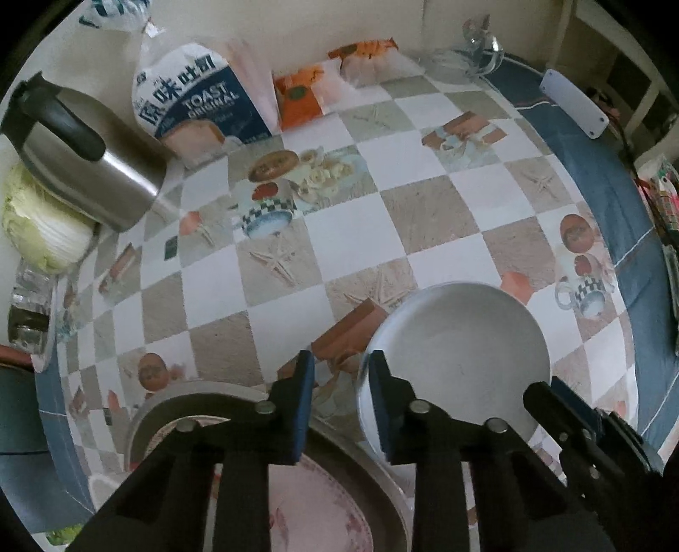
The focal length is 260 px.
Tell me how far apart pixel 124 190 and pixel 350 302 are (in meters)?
0.304

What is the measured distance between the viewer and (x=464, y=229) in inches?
7.44

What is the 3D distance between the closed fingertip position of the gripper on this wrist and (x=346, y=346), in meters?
0.056

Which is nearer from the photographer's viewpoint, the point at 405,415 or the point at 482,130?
the point at 405,415

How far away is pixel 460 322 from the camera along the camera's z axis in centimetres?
14.0

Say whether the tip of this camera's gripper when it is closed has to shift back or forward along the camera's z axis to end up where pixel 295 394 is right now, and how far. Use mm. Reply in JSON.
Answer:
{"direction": "back", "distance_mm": 42}

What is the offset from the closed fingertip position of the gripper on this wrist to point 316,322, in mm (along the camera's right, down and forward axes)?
(-16, -12, 63)

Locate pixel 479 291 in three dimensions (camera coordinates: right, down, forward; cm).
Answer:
(7.7, 0.0, 12.7)

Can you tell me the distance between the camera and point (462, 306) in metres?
0.135

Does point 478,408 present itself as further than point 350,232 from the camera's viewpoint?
No

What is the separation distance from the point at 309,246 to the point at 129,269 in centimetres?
23.6

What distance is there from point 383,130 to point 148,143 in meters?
0.306

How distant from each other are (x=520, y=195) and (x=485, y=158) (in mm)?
50

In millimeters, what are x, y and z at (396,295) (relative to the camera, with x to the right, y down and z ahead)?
(42, 2, 187)

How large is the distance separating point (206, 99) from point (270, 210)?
13.1 cm

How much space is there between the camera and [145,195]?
0.822ft

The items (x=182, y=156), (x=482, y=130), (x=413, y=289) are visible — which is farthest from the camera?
(x=182, y=156)

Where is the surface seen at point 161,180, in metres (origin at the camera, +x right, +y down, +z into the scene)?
(-0.237, -0.150, 0.268)

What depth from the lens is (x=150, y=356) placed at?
0.212 metres

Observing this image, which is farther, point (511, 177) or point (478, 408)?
point (511, 177)

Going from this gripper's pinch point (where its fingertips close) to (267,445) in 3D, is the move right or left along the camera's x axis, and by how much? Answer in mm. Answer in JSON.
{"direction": "left", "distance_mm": 20}

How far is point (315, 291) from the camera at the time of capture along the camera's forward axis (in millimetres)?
198

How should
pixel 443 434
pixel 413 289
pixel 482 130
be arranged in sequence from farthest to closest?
1. pixel 482 130
2. pixel 413 289
3. pixel 443 434

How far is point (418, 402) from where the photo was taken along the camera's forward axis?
0.077m

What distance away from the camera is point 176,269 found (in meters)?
0.226

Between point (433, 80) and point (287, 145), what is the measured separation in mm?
212

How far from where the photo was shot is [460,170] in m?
0.201
